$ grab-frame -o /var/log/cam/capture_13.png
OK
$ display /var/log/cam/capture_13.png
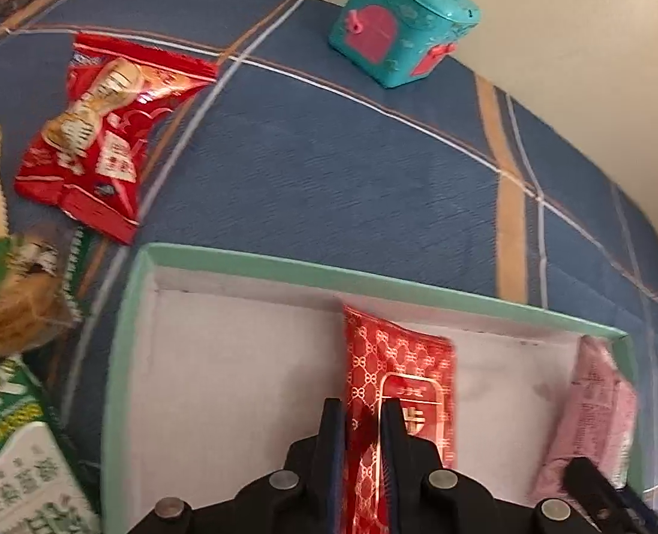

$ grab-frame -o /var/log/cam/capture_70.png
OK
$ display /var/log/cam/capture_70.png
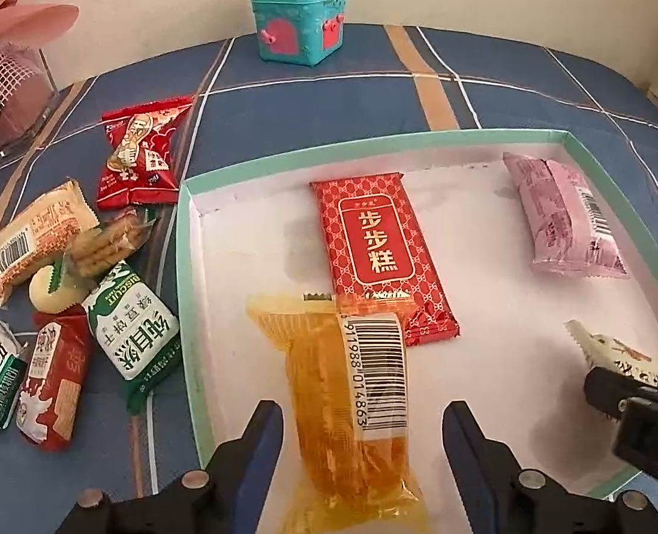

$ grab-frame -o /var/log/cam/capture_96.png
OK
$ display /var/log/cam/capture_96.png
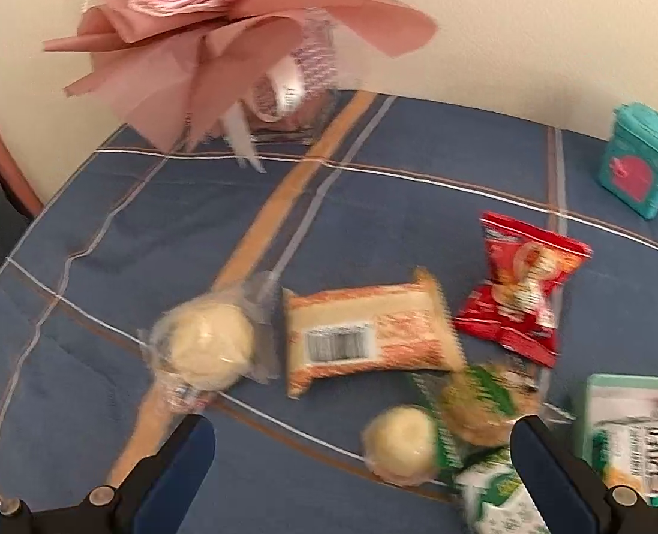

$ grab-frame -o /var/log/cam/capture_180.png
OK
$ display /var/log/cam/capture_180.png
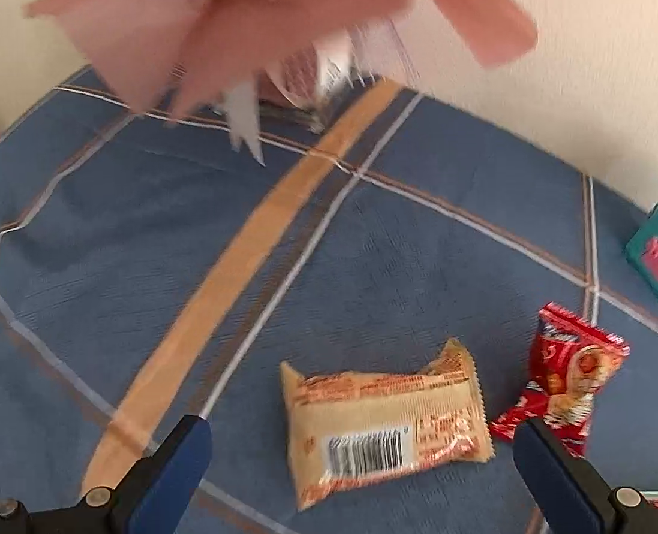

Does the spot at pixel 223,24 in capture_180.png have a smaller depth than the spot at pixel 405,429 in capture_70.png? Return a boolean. False
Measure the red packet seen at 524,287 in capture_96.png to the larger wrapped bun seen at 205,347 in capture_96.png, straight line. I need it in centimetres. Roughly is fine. 18 centimetres.
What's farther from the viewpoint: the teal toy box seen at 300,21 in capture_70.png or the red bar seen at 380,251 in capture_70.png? The teal toy box.
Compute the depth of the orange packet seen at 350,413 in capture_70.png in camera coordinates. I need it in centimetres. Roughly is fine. 11 centimetres.
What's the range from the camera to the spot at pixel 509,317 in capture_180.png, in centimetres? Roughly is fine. 21 centimetres.
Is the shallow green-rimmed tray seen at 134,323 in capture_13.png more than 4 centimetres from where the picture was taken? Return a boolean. True
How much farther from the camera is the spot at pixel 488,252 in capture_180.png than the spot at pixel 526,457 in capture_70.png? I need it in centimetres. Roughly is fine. 9 centimetres.
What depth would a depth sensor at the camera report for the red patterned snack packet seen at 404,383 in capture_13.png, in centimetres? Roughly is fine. 13 centimetres.
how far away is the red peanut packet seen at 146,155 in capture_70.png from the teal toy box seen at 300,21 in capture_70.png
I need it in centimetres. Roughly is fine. 19 centimetres.
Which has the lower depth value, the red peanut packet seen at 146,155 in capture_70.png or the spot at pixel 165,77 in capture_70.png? The red peanut packet seen at 146,155 in capture_70.png.
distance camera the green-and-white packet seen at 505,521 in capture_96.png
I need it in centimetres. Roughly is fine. 13 centimetres.
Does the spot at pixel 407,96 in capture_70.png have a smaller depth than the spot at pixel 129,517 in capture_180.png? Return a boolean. False
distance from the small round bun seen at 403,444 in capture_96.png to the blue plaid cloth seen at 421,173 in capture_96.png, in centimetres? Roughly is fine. 23 centimetres.
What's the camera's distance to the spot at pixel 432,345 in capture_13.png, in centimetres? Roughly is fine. 14 centimetres.
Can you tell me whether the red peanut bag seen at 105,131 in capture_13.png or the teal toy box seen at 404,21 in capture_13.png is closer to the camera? The red peanut bag.
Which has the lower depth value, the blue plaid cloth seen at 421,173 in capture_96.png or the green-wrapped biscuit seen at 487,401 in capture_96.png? The green-wrapped biscuit.
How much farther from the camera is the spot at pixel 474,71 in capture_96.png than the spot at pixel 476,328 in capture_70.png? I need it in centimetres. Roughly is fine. 17 centimetres.
